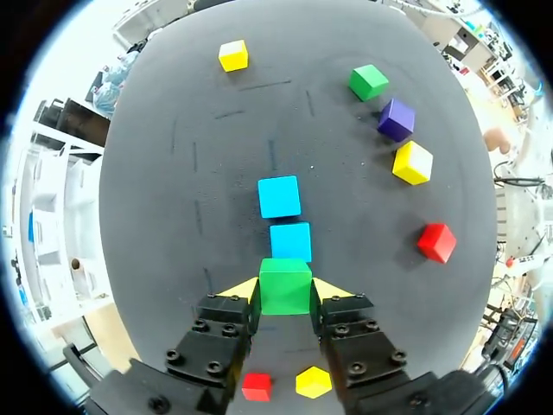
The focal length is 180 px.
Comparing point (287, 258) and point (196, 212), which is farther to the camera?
point (196, 212)

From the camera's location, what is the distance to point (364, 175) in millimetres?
162

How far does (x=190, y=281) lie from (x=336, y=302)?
6.26 inches

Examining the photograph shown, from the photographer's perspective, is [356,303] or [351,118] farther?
[351,118]

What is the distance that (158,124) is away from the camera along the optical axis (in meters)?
0.18

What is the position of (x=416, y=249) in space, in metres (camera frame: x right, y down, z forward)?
(0.142, 0.041, 0.157)

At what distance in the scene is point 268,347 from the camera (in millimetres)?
160

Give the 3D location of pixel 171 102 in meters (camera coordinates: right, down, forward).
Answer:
(-0.152, -0.147, 0.177)

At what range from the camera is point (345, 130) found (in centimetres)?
16.4

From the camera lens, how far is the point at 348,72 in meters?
0.17

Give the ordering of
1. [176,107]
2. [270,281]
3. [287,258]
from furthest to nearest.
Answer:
[176,107], [287,258], [270,281]

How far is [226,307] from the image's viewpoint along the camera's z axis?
0.07 meters

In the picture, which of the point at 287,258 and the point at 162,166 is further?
the point at 162,166

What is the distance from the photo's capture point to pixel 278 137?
16.7cm

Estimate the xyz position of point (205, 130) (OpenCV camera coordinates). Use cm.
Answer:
(-8.7, -8.9, 17.2)

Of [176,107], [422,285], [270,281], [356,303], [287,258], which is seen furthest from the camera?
[176,107]

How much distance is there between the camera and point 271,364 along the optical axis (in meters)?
0.16

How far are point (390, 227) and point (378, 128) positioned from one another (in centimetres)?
10.4

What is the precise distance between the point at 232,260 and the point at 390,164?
0.19 m

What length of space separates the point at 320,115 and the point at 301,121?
22 mm

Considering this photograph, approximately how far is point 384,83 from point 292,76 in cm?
10.4

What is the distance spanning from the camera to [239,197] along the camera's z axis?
167mm

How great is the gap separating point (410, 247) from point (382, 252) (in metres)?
0.04
